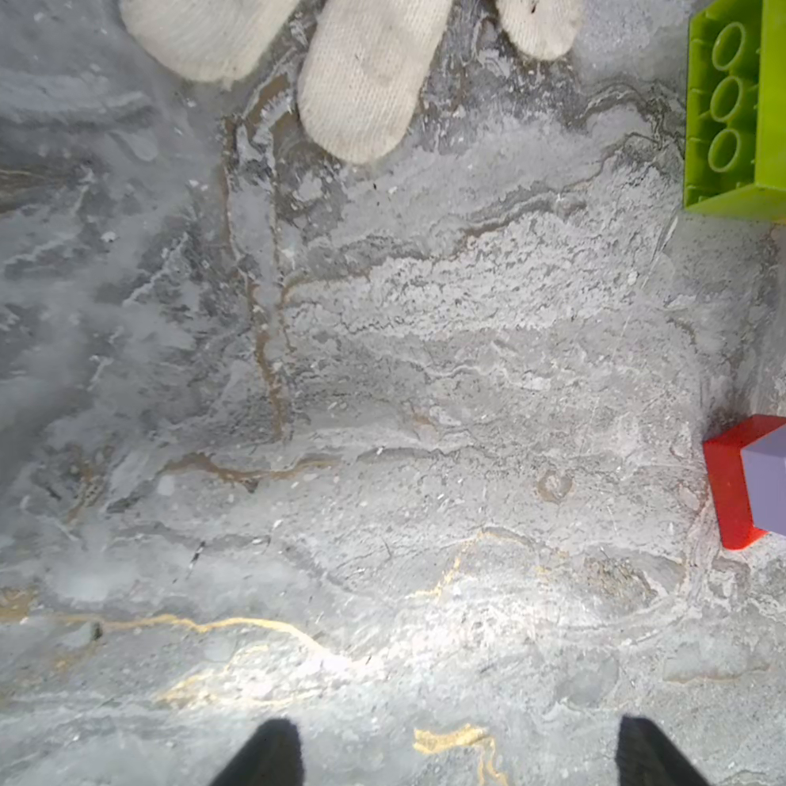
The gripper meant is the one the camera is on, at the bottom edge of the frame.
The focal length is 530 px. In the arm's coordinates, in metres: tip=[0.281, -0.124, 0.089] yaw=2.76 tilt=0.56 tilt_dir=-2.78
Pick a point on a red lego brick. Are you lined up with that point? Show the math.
Red lego brick: pixel (724, 450)
Spot straight below the gripper: (356, 599)
Offset right in the image ~ 0.148 m
Offset up in the image ~ 0.038 m
Image right, in the arm's axes = (cos(yaw), sin(yaw)) = (cos(2.76), sin(2.76)) = (-0.928, 0.372)
Image up, in the arm's axes = (-sin(yaw), cos(yaw)) = (-0.372, -0.928)
Move = offset right * image right + offset up * image up = 0.148 * (-0.928, 0.372) + 0.038 * (-0.372, -0.928) = (-0.151, 0.020) m
Goal = tip + move = (0.281, -0.124) + (-0.151, 0.020) = (0.130, -0.104) m
Length of the move = sqrt((-0.151)**2 + 0.020**2) = 0.152 m
Lined up (within 0.02 m)? 0.152 >= 0.02, so no
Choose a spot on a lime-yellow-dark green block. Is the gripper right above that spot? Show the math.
Lime-yellow-dark green block: pixel (772, 51)
Spot straight below the gripper: (356, 599)
Offset right in the image ~ 0.135 m
Offset up in the image ~ 0.165 m
Image right, in the arm's axes = (cos(yaw), sin(yaw)) = (cos(2.76), sin(2.76)) = (-0.928, 0.372)
Image up, in the arm's axes = (-sin(yaw), cos(yaw)) = (-0.372, -0.928)
Move = offset right * image right + offset up * image up = 0.135 * (-0.928, 0.372) + 0.165 * (-0.372, -0.928) = (-0.187, -0.103) m
Goal = tip + move = (0.281, -0.124) + (-0.187, -0.103) = (0.094, -0.227) m
Length of the move = sqrt((-0.187)**2 + (-0.103)**2) = 0.213 m
Lined up (within 0.02 m)? 0.213 >= 0.02, so no
